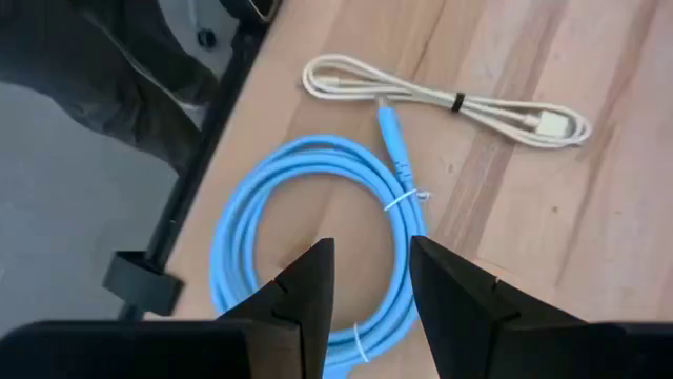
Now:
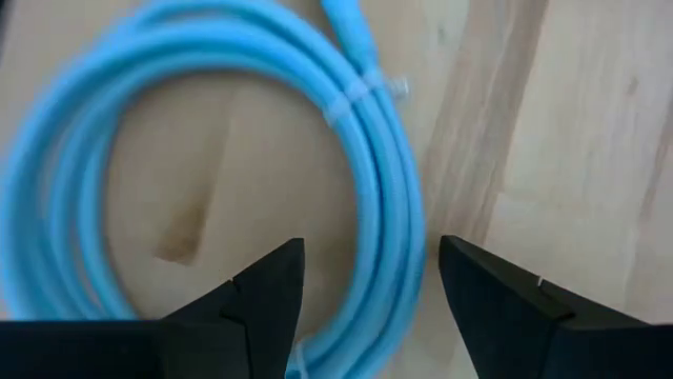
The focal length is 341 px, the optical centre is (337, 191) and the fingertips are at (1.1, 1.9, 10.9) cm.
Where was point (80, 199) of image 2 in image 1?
[249, 230]
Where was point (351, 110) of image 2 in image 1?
[396, 204]
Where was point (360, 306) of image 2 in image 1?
[387, 311]
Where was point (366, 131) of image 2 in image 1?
[402, 215]
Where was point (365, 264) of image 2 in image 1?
[394, 285]
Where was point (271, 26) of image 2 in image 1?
[359, 158]
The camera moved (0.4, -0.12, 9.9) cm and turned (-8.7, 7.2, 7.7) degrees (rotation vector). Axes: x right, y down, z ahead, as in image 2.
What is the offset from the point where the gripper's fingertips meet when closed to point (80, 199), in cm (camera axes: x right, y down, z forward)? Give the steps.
Same point in image 1: (249, 230)
Lens distortion: small
With the camera's turn undone = (249, 230) rotated by (8.7, -7.2, -7.7) degrees = (205, 193)
Disparity in x = 205 - 80 = 125 px
Pixels from centre = 205 - 337 = -132 px
Depth = (focal length * move right - pixels from centre * move ahead) / disparity = (341 * 0.4 - (-132) * 9.9) / 125 = (136.4 - (-1306.8)) / 125 = 1443.2 / 125 = 11.5 cm
Right of the camera ~ -8.8 cm
Down from the camera ~ 0.3 cm
Offset = (right, down, depth) - fingertips = (-8.8, 0.3, 11.5) - (1.1, 1.9, 10.9) = (-9.9, -1.6, 0.6) cm
Between the fingers? no
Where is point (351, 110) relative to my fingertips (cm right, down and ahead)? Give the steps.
Same point in image 1: (396, 204)
Lens distortion: small
With the camera's turn undone = (396, 204) rotated by (8.7, -7.2, -7.7) degrees = (351, 147)
Disparity in y = 147 - 110 = 37 px
Pixels from centre = 147 - 191 = -44 px
Depth = (focal length * move down - pixels from centre * move ahead) / disparity = (341 * (-0.12) - (-44) * 9.9) / 37 = (-40.92 - (-435.6)) / 37 = 394.68 / 37 = 10.7 cm
Right of the camera = (x - centre x) * depth / focal length = (351 - 337) * 10.7 / 341 = 0.4 cm
Down from the camera = (y - centre y) * depth / focal length = (110 - 191) * 10.7 / 341 = -2.5 cm
Offset = (right, down, depth) - fingertips = (0.4, -2.5, 10.7) - (1.1, 1.9, 10.9) = (-0.7, -4.4, -0.2) cm
Between the fingers? no
